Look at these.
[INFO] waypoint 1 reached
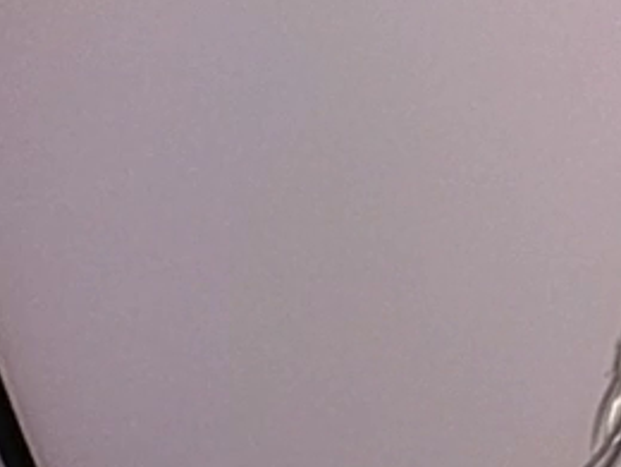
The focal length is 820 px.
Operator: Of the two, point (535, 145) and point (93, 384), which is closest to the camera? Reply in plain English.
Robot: The nearer one is point (535, 145).
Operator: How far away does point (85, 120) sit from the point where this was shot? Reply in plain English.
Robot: I'd estimate 0.741 metres.
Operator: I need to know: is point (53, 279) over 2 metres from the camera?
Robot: no
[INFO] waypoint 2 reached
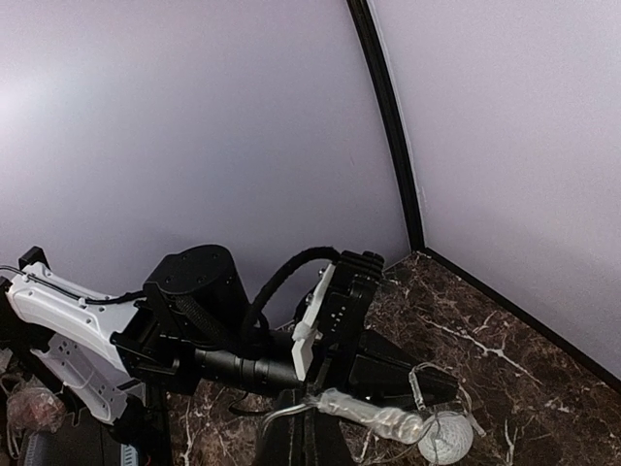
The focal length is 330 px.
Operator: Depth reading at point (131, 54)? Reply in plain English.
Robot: Approximately 0.475 metres.
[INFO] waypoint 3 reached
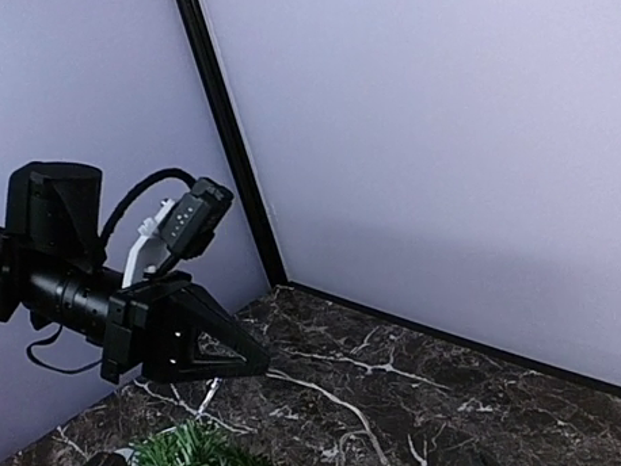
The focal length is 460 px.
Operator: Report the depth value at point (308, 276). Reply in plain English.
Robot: Approximately 0.920 metres.
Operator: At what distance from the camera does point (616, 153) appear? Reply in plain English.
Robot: Its depth is about 0.392 metres.
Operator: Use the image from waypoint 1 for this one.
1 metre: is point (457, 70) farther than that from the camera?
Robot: no
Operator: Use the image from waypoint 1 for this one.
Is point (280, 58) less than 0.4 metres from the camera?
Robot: no
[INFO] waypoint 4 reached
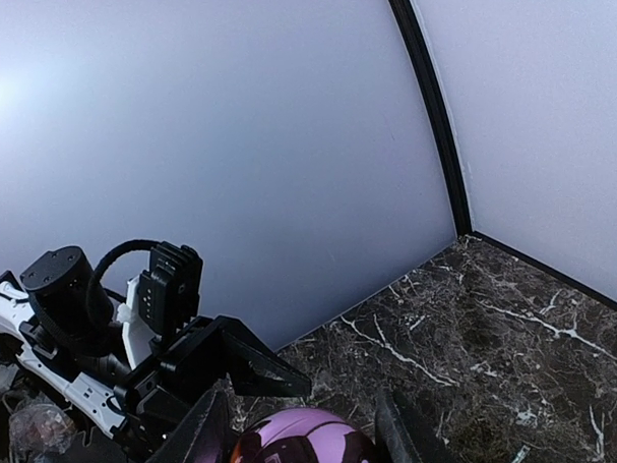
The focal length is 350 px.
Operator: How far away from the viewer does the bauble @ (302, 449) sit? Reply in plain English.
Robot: Roughly 0.076 metres.
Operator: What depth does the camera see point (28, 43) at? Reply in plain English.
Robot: It's roughly 0.381 metres from the lens.
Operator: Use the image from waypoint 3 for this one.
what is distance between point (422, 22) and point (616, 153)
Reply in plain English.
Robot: The distance is about 0.260 metres.
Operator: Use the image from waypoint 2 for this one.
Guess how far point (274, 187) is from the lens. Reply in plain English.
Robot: Roughly 0.668 metres.
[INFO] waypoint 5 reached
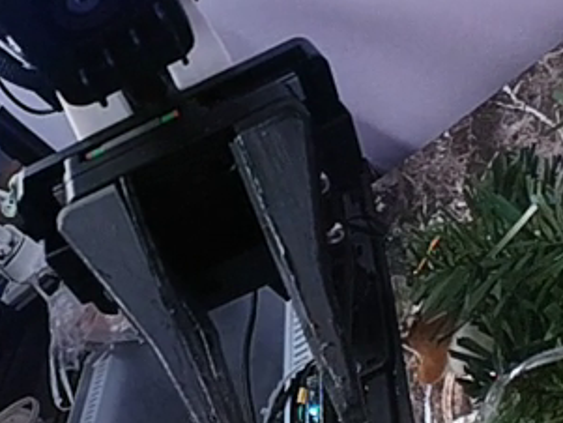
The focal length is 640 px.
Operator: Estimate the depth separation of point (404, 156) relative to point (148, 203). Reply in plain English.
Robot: 0.587 metres, approximately.
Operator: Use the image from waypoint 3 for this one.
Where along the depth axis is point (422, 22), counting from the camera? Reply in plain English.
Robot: 0.493 metres.
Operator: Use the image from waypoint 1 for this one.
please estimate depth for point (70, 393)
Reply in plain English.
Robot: That's 0.877 metres.
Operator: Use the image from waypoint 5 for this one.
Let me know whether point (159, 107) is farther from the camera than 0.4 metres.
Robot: no
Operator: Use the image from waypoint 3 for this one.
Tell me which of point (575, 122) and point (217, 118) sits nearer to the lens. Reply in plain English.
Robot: Point (575, 122), by the look of it.
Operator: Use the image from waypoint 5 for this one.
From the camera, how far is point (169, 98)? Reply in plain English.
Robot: About 0.190 metres from the camera.
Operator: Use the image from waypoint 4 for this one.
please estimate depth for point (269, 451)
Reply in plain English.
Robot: Roughly 0.075 metres from the viewpoint.
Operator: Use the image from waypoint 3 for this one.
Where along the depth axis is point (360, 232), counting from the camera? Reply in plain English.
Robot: Roughly 0.741 metres.
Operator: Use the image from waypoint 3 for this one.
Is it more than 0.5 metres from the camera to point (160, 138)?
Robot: yes
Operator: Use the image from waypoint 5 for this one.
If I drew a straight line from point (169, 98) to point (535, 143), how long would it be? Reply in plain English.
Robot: Around 0.483 metres, point to point.
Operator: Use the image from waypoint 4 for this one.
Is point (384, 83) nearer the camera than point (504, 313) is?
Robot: no
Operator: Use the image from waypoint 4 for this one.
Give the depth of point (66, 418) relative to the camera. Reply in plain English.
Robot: Point (66, 418) sits about 0.588 metres away.
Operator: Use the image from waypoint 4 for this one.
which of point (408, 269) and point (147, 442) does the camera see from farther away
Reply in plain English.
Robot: My answer is point (408, 269).
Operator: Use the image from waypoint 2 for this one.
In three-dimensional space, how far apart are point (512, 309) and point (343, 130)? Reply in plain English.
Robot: Somewhere around 0.508 metres.
